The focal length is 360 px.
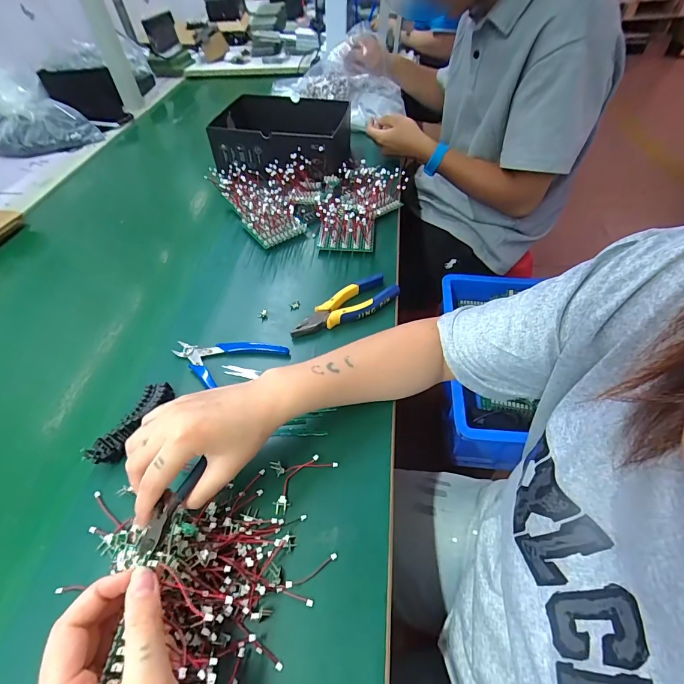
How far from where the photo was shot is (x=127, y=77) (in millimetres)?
961

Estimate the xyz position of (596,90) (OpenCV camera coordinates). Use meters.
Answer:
(0.390, -0.384, 0.553)

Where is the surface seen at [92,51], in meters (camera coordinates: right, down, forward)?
(-0.663, -0.773, 0.962)

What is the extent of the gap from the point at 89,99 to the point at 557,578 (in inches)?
54.35

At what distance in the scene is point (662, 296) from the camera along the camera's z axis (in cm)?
20.6

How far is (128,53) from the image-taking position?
94.9 centimetres

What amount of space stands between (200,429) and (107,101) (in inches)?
44.37

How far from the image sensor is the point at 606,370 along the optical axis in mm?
234

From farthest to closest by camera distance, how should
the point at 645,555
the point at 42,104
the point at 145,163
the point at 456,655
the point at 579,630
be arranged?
the point at 145,163, the point at 42,104, the point at 456,655, the point at 579,630, the point at 645,555

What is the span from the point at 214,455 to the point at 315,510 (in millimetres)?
114

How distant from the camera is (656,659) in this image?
0.192m

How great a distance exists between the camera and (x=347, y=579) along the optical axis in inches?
11.67

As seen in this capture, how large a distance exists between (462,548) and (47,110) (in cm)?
121.5

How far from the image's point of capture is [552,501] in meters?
0.257

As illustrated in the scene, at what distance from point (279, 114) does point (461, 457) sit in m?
0.814

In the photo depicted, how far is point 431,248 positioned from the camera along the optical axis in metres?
0.817

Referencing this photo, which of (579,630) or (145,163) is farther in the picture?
(145,163)

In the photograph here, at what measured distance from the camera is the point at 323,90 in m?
0.876

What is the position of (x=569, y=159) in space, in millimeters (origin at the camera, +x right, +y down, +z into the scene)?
(386, -310, 615)

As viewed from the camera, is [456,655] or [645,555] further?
[456,655]

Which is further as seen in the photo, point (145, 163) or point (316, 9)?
point (316, 9)

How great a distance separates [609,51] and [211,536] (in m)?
0.805

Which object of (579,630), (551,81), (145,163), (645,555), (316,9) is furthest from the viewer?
(316,9)
